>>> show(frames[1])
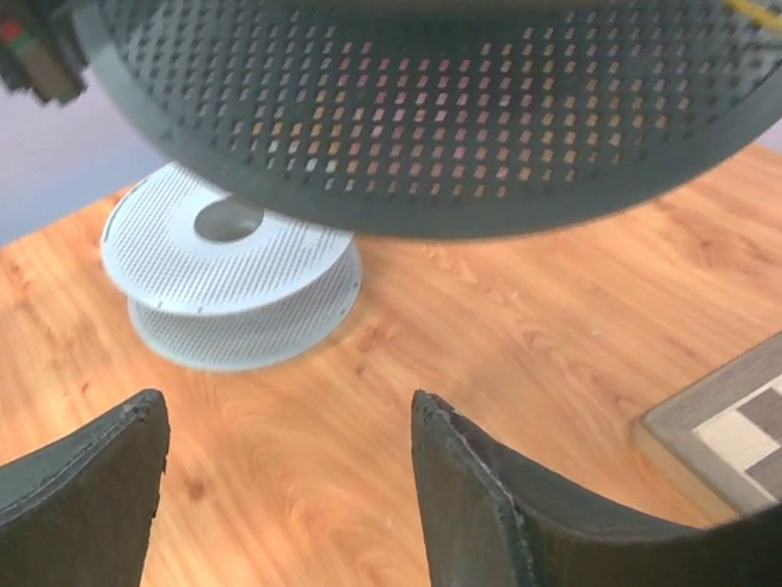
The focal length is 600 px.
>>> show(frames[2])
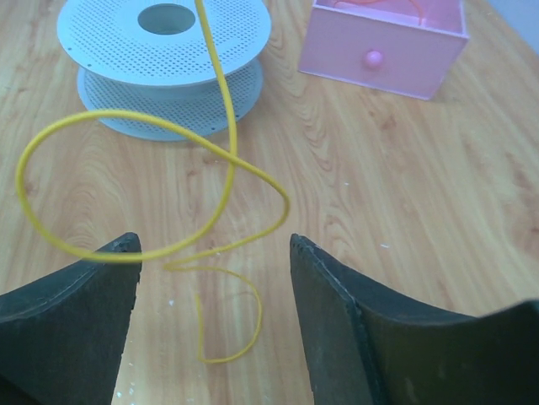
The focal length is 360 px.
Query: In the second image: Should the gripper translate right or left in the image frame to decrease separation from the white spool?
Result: left
